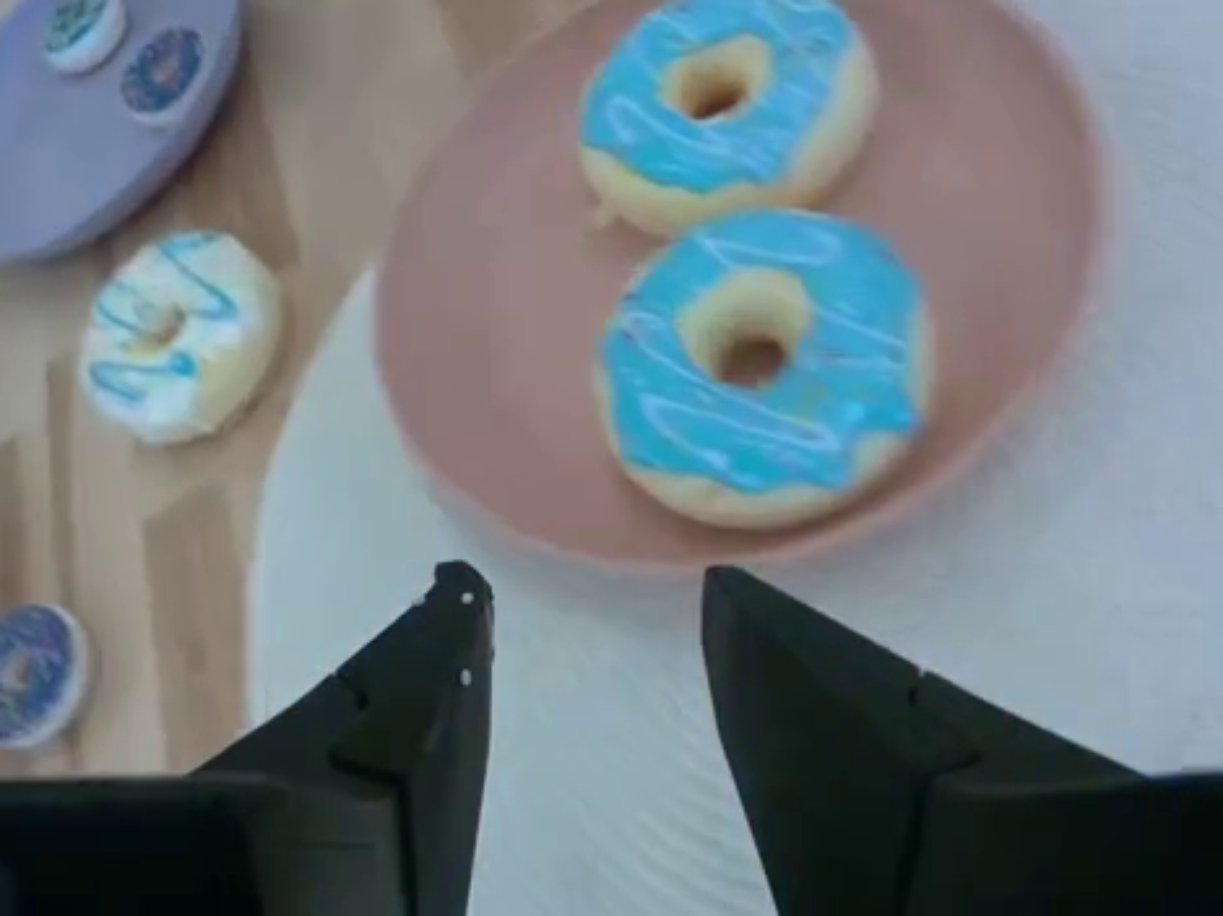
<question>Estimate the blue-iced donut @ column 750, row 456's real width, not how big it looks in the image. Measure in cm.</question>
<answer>~7.6 cm</answer>
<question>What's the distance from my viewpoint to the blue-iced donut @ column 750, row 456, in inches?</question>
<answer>~7.6 in</answer>
